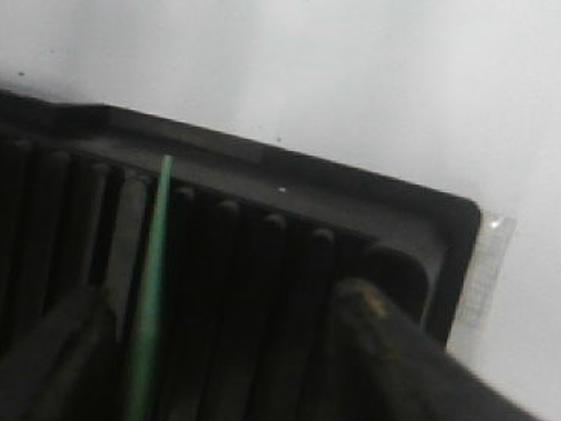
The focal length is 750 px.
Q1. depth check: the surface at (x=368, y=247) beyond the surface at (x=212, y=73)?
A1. no

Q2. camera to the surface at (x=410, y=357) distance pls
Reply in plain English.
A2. About 0.099 m from the camera.

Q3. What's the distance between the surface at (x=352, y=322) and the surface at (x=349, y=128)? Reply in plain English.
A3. Around 0.066 m.

